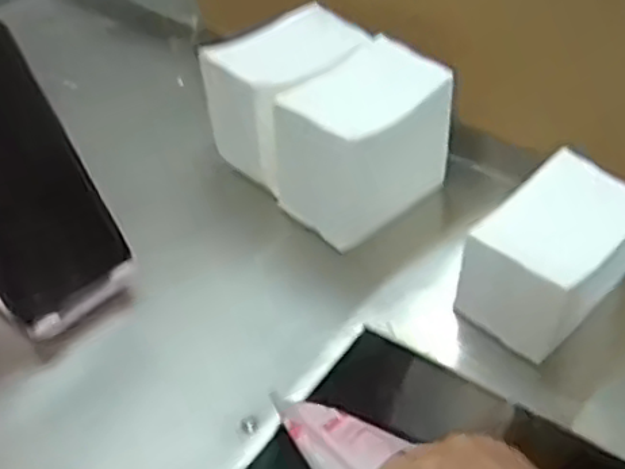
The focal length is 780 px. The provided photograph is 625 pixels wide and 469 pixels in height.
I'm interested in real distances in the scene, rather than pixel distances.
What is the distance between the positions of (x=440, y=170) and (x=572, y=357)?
0.160 m

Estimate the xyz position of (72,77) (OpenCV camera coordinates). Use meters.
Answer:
(-0.202, -0.135, 0.698)

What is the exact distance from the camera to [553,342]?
42.6 cm

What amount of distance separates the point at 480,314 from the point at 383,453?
9.9cm

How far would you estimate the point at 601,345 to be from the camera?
1.684 ft

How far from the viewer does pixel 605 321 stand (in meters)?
0.511

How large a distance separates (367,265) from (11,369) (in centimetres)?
25.1

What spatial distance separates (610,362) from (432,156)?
0.187 m

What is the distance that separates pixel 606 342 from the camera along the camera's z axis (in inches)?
20.13

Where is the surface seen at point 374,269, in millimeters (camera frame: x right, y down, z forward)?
(45, 25, 548)

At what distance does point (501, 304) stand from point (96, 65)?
0.445 m

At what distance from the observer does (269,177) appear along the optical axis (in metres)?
0.554

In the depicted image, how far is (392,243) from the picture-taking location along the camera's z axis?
550mm

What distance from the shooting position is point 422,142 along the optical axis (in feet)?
1.666

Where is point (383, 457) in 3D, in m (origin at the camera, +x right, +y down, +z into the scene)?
(0.039, 0.119, 0.416)

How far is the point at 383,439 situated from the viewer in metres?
0.428

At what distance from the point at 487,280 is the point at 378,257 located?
124 mm

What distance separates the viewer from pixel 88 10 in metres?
0.763
